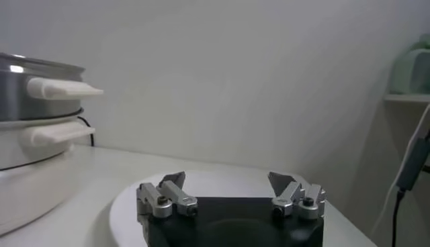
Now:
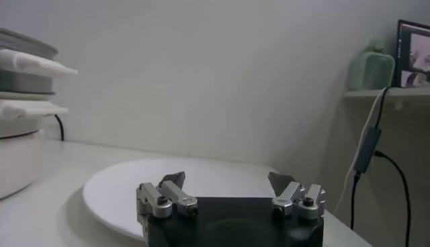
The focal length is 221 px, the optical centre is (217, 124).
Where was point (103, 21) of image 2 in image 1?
[129, 29]
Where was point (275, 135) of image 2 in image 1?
[306, 142]
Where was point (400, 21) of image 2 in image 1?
out of view
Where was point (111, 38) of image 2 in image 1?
[136, 46]
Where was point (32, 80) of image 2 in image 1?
[60, 103]
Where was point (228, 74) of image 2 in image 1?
[255, 79]
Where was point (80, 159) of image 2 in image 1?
[109, 170]
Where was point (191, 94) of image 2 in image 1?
[216, 101]
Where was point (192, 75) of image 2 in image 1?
[218, 81]
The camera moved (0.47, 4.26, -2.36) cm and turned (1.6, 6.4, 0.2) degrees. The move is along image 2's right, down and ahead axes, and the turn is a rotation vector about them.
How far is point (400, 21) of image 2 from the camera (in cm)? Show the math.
In image 1: out of view, so can't triangulate
Depth by eye ≈ 78.6 cm
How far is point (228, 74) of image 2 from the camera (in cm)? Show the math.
In image 1: (255, 79)
Lens distortion: small
Corrected for the turn = (255, 79) rotated by (-1.6, -6.4, -0.2) degrees = (230, 86)
Parallax in y = 86 - 74 = 12 px
Pixels from centre = 86 - 124 = -38 px
Depth = (focal length × move down - pixels from centre × move ahead) / parallax = (221 × 4.26 - (-38) × (-2.36)) / 12 = (941.46 - 89.68) / 12 = 851.78 / 12 = 71.0 cm
